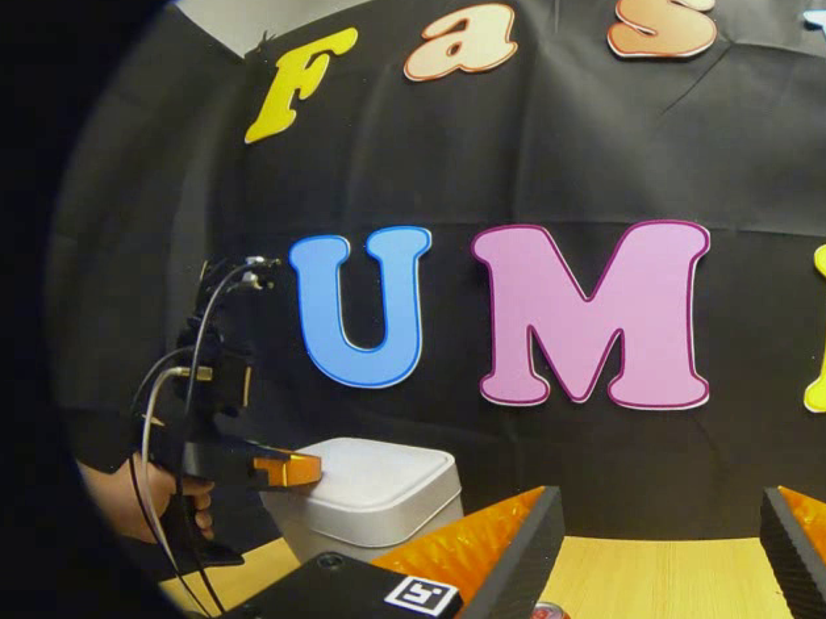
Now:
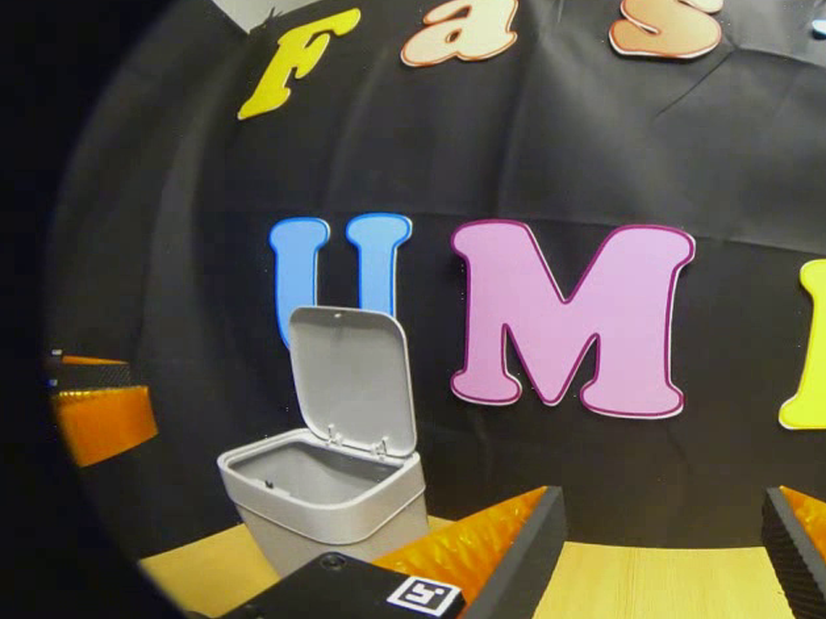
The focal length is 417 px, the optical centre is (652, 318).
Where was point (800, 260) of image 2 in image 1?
[813, 245]
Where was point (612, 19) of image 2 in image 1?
[608, 23]
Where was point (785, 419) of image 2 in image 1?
[811, 403]
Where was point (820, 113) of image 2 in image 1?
[820, 101]
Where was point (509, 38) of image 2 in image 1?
[510, 48]
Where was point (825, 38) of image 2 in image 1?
[817, 28]
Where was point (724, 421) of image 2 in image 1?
[750, 408]
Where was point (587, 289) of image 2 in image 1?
[607, 287]
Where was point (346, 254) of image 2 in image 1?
[368, 268]
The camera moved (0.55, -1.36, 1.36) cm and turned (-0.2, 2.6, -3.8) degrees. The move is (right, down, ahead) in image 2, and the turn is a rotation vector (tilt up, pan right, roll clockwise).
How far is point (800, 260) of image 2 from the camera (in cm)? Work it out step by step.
Match in image 1: (813, 245)
Lens distortion: too large to triangulate
Estimated depth ≈ 64.7 cm
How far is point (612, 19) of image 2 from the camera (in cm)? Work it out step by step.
Match in image 1: (608, 23)
Lens distortion: too large to triangulate
Estimated depth ≈ 63.6 cm
